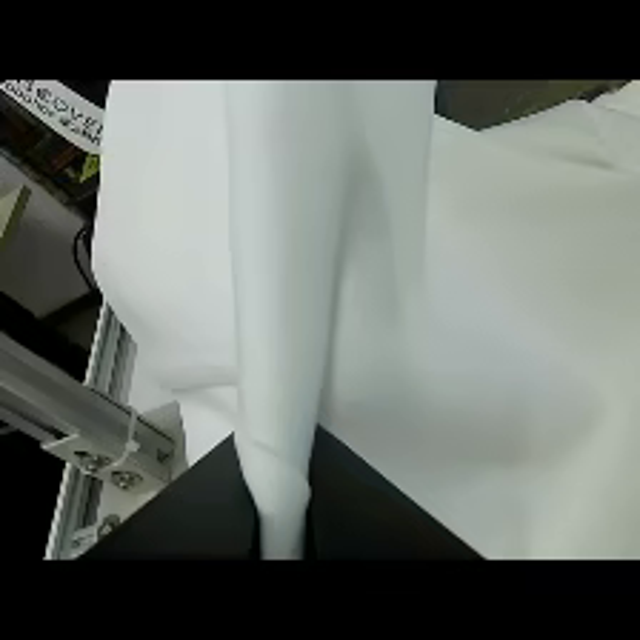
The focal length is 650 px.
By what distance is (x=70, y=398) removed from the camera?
16.02 inches

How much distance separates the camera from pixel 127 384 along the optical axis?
585 millimetres

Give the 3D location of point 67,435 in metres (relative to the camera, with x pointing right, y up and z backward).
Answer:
(-0.135, -0.051, -0.418)

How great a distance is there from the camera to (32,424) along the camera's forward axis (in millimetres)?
410

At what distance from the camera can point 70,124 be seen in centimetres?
53.8

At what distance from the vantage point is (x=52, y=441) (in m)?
0.419

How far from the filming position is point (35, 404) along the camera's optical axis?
394 millimetres

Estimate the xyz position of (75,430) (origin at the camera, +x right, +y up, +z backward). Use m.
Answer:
(-0.127, -0.047, -0.411)

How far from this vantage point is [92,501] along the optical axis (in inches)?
20.46

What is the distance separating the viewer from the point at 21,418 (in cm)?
40.5

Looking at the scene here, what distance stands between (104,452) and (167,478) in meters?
0.058

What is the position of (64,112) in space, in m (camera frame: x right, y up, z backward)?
(-0.173, 0.197, -0.532)

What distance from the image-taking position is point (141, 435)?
45.8 cm

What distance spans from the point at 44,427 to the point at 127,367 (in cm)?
18.8
